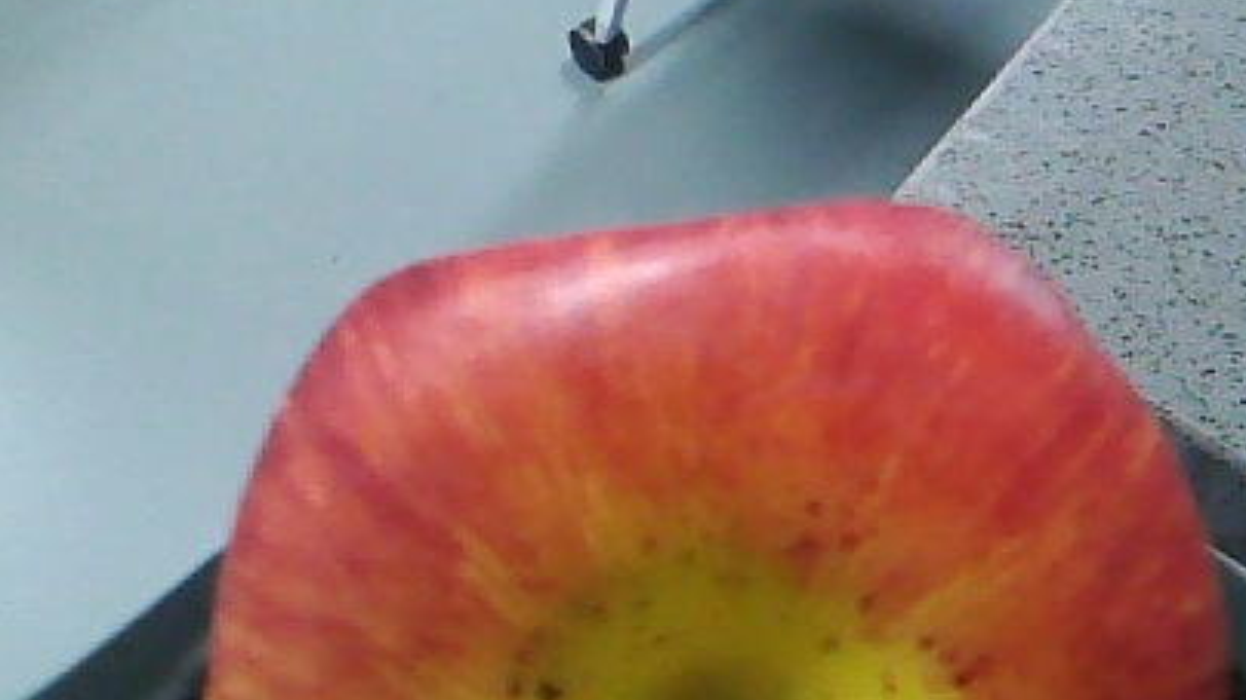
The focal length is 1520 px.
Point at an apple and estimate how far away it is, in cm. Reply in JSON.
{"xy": [717, 494], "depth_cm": 8.7}
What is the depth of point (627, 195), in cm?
143.7
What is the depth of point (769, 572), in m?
0.09
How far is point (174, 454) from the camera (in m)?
1.27
